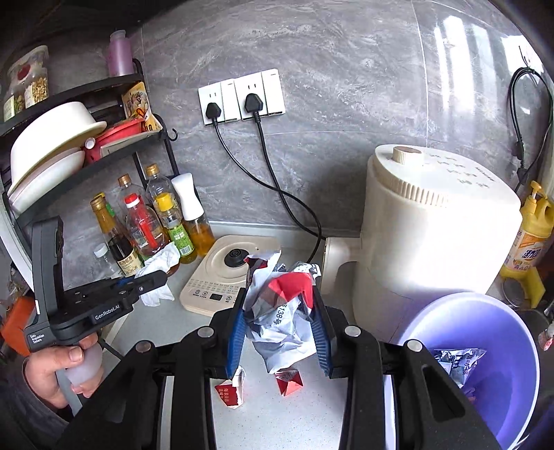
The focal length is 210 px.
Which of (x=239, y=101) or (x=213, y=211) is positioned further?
(x=213, y=211)

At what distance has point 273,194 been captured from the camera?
0.452 metres

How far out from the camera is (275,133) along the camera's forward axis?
0.366 meters

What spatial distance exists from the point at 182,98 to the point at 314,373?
1.896ft

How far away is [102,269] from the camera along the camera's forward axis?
42.2cm

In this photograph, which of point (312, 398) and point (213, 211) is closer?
point (312, 398)

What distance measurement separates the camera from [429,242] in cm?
15.2

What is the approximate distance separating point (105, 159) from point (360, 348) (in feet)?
1.427

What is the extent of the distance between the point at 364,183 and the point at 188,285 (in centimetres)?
40.3

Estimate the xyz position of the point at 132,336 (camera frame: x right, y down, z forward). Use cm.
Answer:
(-30.4, 20.7, 33.4)

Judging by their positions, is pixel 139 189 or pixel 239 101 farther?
pixel 139 189

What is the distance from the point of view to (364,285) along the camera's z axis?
0.863 ft

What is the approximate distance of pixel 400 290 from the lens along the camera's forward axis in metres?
0.195

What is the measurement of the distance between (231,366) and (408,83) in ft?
1.362

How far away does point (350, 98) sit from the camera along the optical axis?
28.6 cm

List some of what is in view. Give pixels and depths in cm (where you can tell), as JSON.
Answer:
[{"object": "purple bin", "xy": [485, 332]}, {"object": "cream air fryer", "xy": [429, 238], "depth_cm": 15.0}, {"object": "foil wrapper", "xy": [456, 360]}]

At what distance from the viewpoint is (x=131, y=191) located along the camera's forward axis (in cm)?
43.2

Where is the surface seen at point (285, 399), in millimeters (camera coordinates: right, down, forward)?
(12, 227, 234)
